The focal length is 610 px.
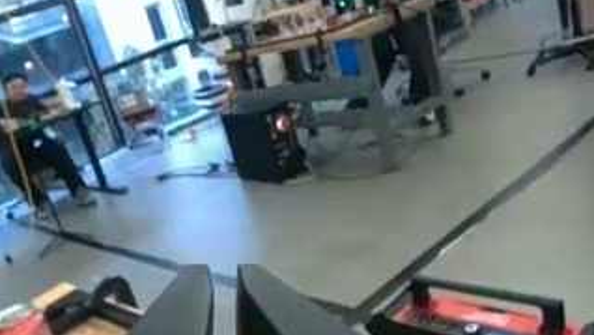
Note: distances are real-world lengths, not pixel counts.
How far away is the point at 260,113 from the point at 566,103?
1690mm

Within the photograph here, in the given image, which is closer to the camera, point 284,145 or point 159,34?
point 284,145

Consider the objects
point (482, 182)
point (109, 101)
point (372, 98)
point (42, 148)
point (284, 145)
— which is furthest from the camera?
point (109, 101)

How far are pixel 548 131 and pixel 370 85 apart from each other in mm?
941

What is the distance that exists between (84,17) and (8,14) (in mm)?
585

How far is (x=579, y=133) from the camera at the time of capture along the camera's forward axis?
129.39 inches

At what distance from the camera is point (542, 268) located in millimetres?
2261

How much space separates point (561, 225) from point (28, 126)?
3.051m

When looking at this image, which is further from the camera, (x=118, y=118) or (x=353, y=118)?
(x=118, y=118)

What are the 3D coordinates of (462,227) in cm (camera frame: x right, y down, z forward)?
(66.2, 25.0, 268.2)

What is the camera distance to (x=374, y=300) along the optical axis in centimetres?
230.5

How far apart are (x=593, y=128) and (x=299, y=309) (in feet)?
11.631

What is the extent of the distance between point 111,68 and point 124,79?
5.52 inches

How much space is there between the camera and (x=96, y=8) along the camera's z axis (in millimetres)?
4595

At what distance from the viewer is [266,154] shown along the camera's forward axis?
3638 mm

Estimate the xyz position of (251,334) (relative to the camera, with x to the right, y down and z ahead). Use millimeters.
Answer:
(-7, 24, 89)

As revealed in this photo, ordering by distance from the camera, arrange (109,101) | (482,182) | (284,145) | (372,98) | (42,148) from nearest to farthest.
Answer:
1. (482,182)
2. (372,98)
3. (284,145)
4. (42,148)
5. (109,101)

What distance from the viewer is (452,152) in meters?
3.448

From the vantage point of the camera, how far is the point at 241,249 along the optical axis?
292.8 centimetres

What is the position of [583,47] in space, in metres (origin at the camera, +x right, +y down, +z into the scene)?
(1.798, -0.762, 4.366)

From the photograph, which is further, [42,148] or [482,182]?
[42,148]

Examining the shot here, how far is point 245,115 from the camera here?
11.895ft

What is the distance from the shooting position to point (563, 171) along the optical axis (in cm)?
294.6
